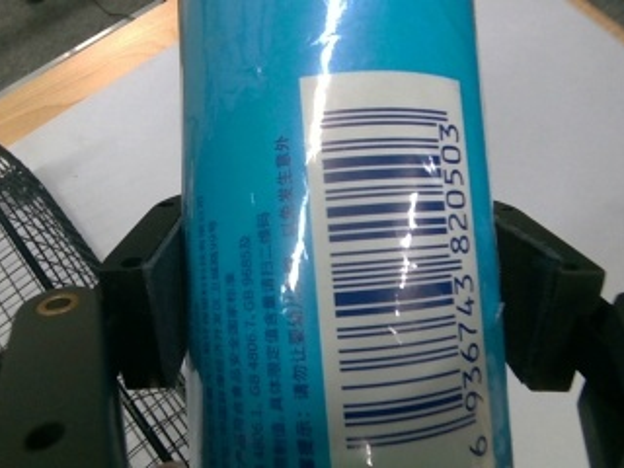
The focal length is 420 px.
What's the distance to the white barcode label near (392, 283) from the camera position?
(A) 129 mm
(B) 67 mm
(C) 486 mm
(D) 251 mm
B
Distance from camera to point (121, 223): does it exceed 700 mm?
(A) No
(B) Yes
A
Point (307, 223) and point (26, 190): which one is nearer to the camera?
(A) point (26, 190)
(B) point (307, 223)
B
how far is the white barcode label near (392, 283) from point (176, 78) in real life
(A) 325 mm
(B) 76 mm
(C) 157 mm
A
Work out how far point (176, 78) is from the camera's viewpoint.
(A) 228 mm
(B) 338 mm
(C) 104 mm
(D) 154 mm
B
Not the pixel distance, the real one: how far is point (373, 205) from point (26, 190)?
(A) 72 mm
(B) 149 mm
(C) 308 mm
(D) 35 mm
C
